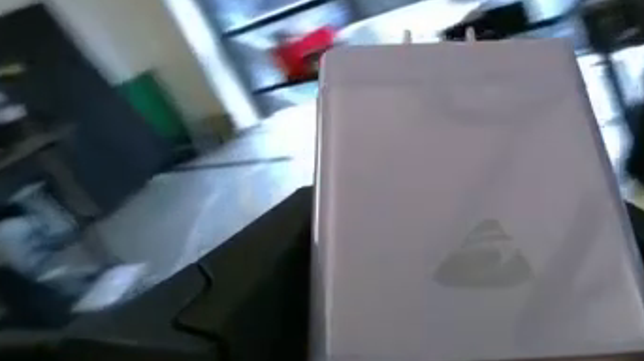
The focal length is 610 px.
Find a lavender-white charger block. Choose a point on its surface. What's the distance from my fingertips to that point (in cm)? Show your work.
Where the fingertips would meet: at (455, 217), depth ~ 11.0 cm
Lavender-white charger block: at (464, 209), depth ~ 8.4 cm
Ahead = object depth - fingertip depth = 8.4 - 11.0 = -2.6 cm
Right of the fingertips ~ -0.1 cm
Down from the fingertips ~ -0.6 cm
Distance = sqrt(ahead**2 + right**2 + down**2) = sqrt((-2.6)**2 + (-0.1)**2 + (-0.6)**2) = 2.7 cm
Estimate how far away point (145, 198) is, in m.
4.61
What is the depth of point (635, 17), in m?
0.24
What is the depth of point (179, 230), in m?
3.74
